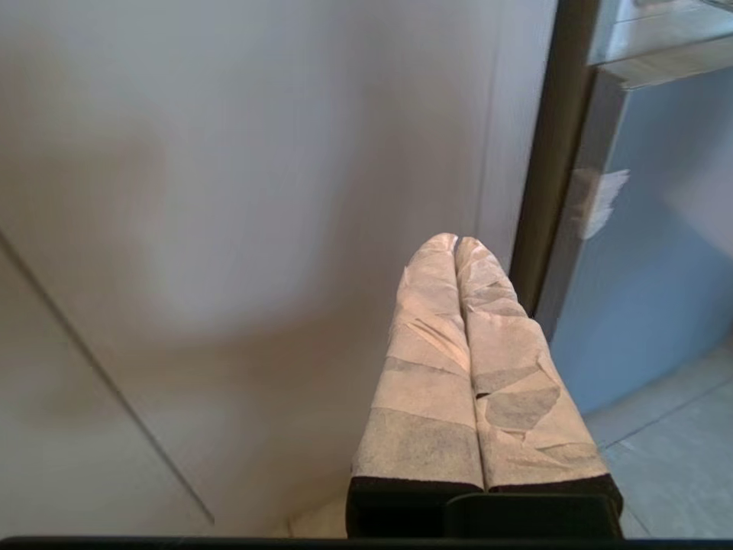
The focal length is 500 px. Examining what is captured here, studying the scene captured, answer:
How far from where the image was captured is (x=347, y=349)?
68.3cm

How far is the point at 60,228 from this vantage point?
16.66 inches

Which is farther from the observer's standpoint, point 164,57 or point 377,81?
point 377,81

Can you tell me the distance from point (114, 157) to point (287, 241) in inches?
6.86

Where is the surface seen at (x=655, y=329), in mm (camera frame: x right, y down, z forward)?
(548, 104, 897)

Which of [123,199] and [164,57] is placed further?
[123,199]

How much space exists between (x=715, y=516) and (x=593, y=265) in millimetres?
667

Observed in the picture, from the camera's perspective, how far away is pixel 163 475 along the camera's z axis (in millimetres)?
689

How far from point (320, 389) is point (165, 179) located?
38.5 cm

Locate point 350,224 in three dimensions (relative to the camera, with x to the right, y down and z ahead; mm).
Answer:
(-16, -55, 546)

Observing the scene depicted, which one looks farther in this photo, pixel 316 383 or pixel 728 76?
pixel 316 383

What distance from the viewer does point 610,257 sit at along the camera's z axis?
0.655 metres

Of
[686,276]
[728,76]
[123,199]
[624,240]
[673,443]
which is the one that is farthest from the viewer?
[673,443]

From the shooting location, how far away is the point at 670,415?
1.064 m

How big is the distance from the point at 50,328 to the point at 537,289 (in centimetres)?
60.8

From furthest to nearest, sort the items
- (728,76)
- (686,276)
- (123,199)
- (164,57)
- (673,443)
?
1. (673,443)
2. (686,276)
3. (728,76)
4. (123,199)
5. (164,57)

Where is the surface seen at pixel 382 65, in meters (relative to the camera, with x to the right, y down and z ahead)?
(0.016, -0.187, 0.446)

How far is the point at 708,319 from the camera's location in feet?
3.259

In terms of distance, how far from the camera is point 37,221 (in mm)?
412

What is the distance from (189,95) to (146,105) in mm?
32

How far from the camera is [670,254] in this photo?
2.375ft

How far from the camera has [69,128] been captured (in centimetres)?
38.1

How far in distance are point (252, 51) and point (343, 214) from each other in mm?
187
